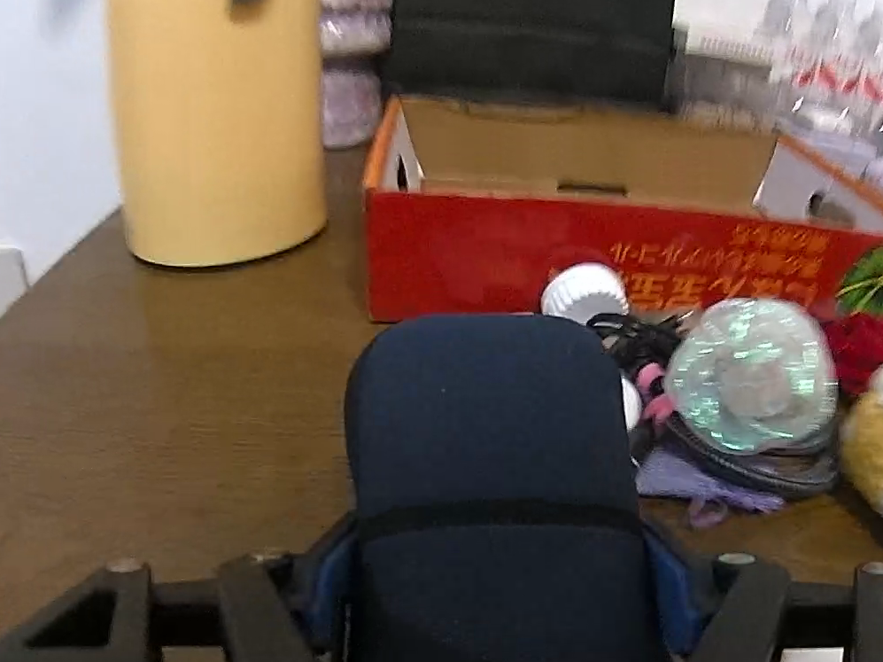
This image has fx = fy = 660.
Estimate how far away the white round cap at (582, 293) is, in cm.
31.5
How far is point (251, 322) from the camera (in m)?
0.323
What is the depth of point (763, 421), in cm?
22.3
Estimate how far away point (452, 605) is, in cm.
11.2
